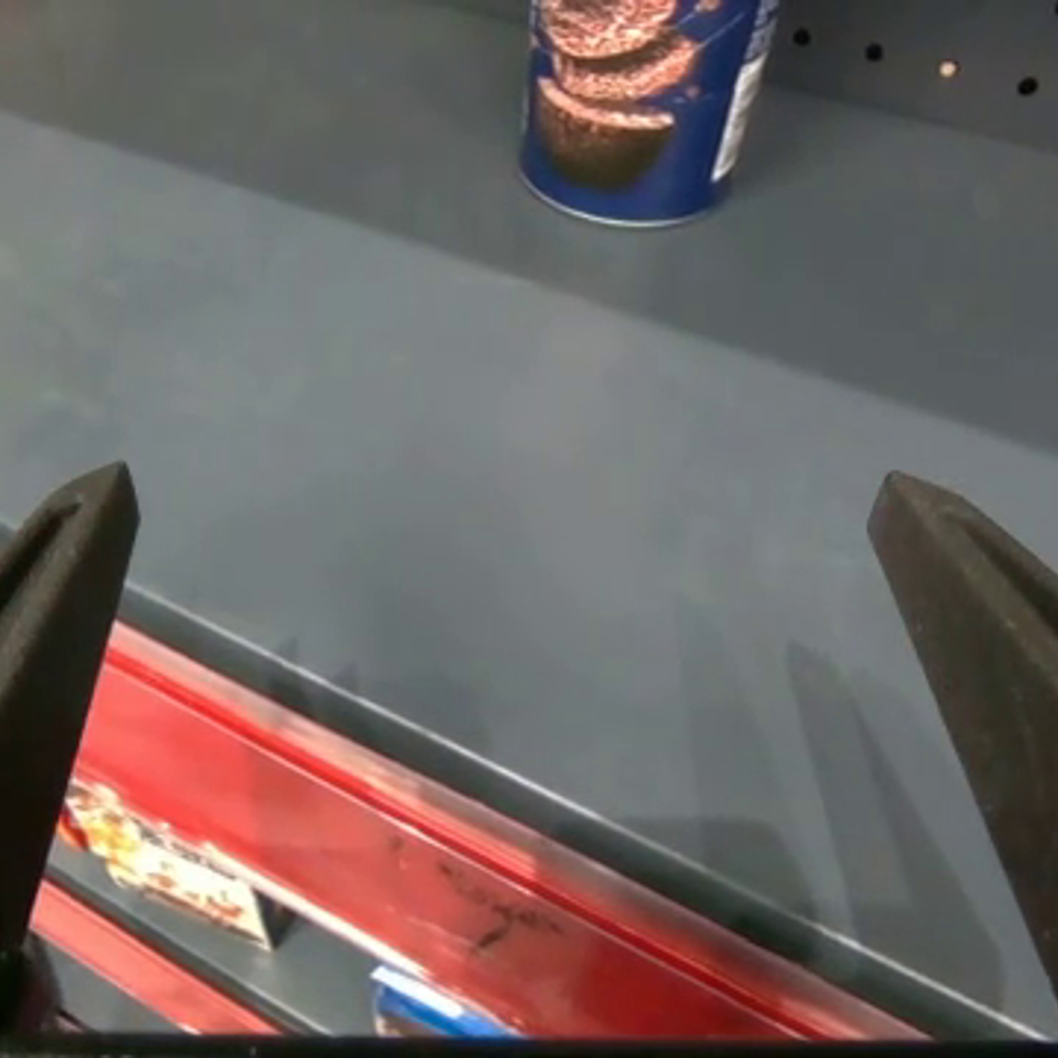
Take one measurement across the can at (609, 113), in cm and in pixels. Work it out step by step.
Real size ≈ 6.2 cm
Opposite edges: (527, 113), (747, 113)
Apparent size = 747 - 527 = 220 px
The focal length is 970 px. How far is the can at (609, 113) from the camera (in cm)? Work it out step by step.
Distance from the camera = focal length * real size / apparent size = 970 * 6.2 / 220 = 27.3 cm
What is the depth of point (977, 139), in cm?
32.2
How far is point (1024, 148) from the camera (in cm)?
31.9
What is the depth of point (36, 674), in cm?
9.1
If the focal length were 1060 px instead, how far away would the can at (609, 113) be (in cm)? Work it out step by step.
Distance from the camera = focal length * real size / apparent size = 1060 * 6.2 / 220 = 29.9 cm
